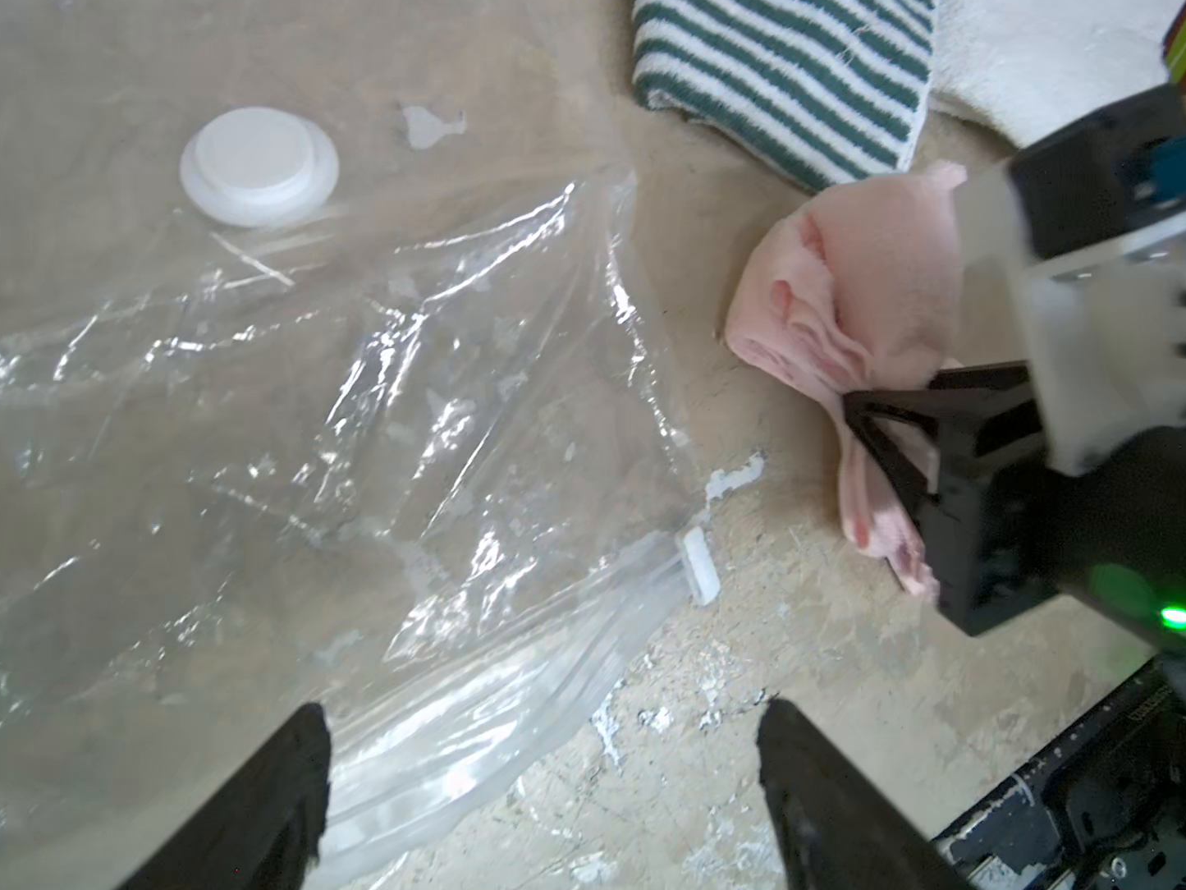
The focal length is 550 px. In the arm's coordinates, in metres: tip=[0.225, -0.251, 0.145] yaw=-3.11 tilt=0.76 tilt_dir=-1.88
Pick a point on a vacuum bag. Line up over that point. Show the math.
Vacuum bag: pixel (199, 448)
Going straight down, the gripper lands at: (455, 639)
Gap right in the picture ≈ -0.097 m
Gap up in the picture ≈ 0.067 m
Picture right, in the arm's axes = (cos(yaw), sin(yaw)) = (cos(-3.11), sin(-3.11)) = (-1.000, -0.032)
Picture up, in the arm's axes = (-sin(yaw), cos(yaw)) = (0.032, -1.000)
Move = gap right × picture right + gap up × picture up = -0.097 × (-1.000, -0.032) + 0.067 × (0.032, -1.000) = (0.099, -0.064) m
New position = tip + move = (0.225, -0.251) + (0.099, -0.064) = (0.324, -0.315) m
Length of the move = √(0.099² + (-0.064)²) = 0.118 m
Lined up to begin with (within 0.02 m)? 0.118 ≥ 0.02, so no
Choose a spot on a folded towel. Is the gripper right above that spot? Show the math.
Folded towel: pixel (872, 280)
Going straight down, the gripper lands at: (455, 639)
Gap right in the picture ≈ 0.167 m
Gap up in the picture ≈ 0.139 m
Picture right, in the arm's axes = (cos(yaw), sin(yaw)) = (cos(-3.11), sin(-3.11)) = (-1.000, -0.032)
Picture up, in the arm's axes = (-sin(yaw), cos(yaw)) = (0.032, -1.000)
Move = gap right × picture right + gap up × picture up = 0.167 × (-1.000, -0.032) + 0.139 × (0.032, -1.000) = (-0.163, -0.144) m
New position = tip + move = (0.225, -0.251) + (-0.163, -0.144) = (0.062, -0.395) m
Length of the move = √((-0.163)² + (-0.144)²) = 0.217 m
Lined up (within 0.02 m)? 0.217 ≥ 0.02, so no
